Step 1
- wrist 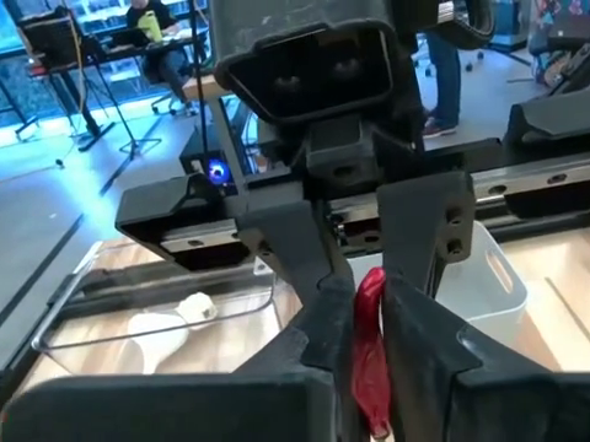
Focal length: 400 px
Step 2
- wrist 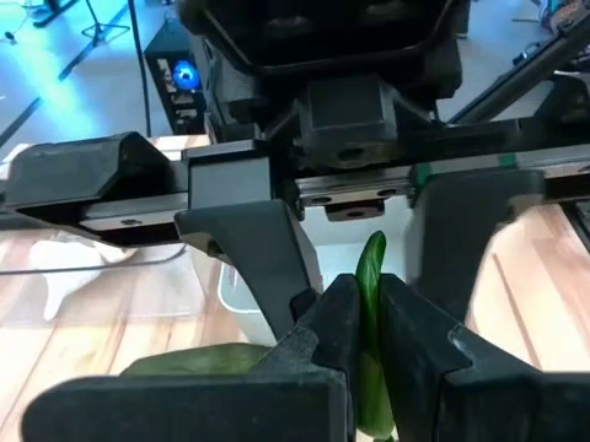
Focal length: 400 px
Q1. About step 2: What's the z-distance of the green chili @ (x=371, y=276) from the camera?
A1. Roughly 3.9 inches

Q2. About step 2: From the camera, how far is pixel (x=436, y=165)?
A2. Roughly 4.3 inches

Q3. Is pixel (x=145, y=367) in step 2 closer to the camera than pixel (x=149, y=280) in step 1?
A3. Yes

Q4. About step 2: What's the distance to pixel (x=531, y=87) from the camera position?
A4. Roughly 13.7 inches

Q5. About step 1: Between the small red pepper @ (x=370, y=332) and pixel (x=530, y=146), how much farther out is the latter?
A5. Roughly 1.4 inches

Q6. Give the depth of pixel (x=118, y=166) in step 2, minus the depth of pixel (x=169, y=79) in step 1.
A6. -137.1 inches

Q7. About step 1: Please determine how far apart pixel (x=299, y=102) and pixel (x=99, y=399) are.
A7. Roughly 4.5 inches

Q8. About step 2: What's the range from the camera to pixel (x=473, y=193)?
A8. Roughly 3.7 inches

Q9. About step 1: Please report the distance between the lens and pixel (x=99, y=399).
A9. Roughly 1.5 inches

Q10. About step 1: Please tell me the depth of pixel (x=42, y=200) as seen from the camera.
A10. Roughly 130.7 inches

